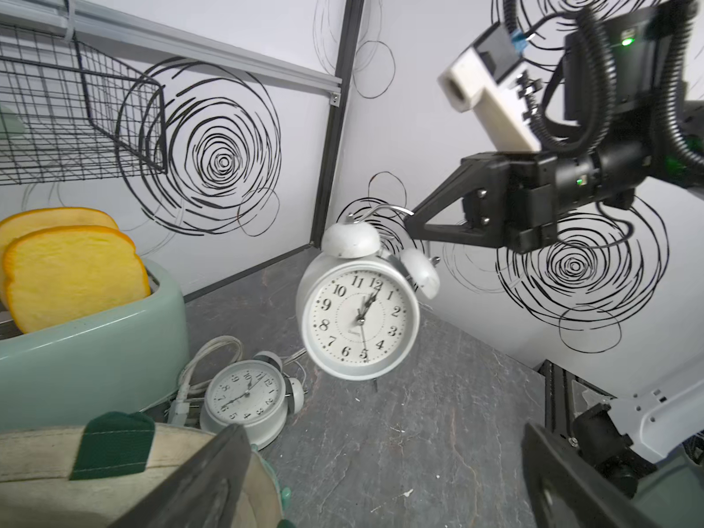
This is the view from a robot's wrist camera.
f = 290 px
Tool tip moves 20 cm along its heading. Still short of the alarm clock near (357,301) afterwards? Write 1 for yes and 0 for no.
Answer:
0
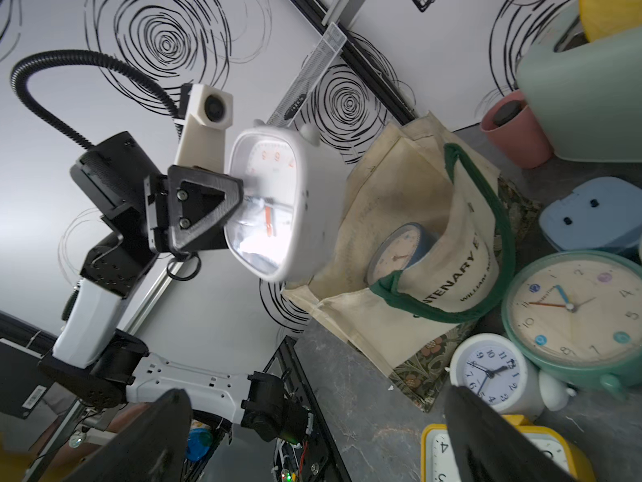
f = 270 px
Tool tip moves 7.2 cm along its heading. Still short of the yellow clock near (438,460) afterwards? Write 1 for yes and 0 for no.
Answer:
1
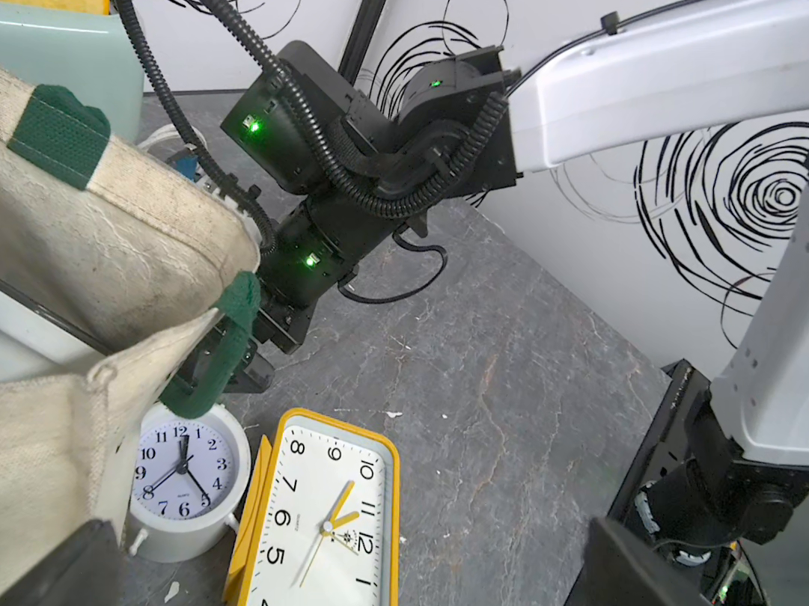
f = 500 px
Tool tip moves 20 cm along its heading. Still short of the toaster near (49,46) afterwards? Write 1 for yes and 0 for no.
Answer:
1
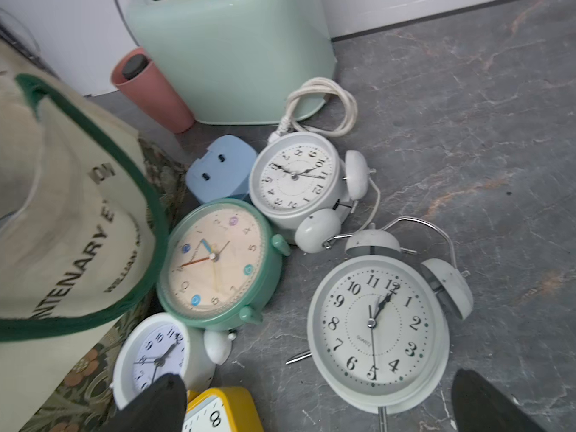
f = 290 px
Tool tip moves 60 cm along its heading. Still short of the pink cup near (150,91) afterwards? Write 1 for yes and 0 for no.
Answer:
0
